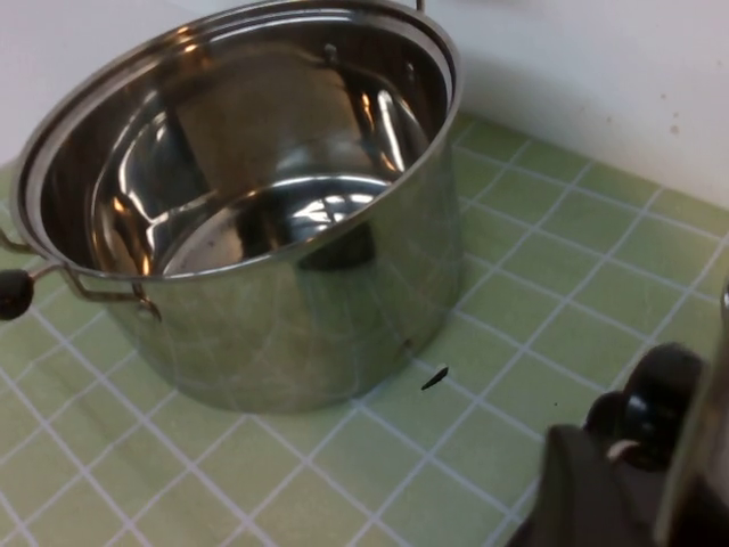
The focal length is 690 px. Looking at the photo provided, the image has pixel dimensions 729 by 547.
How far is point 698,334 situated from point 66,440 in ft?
1.173

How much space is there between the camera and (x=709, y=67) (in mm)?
377

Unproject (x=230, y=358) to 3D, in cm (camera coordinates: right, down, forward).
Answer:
(-6.5, 3.4, 34.1)

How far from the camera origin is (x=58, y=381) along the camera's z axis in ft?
1.428

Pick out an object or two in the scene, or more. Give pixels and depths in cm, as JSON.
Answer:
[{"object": "knob", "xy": [652, 397], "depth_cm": 19.4}]

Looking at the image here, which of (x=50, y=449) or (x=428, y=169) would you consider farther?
(x=50, y=449)

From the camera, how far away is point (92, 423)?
1.339ft

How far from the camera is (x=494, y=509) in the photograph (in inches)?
12.88

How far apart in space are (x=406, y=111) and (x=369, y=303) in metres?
0.149

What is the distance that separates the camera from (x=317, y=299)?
0.317 metres

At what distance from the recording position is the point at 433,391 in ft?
1.248

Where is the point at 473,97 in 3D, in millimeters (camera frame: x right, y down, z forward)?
(86, -148, 535)

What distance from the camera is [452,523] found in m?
0.326

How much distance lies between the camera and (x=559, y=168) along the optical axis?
0.489 meters

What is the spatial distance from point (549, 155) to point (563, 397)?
208 mm

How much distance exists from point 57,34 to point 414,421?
1.655 feet

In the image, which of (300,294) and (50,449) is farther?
(50,449)

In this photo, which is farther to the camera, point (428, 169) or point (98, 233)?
point (98, 233)
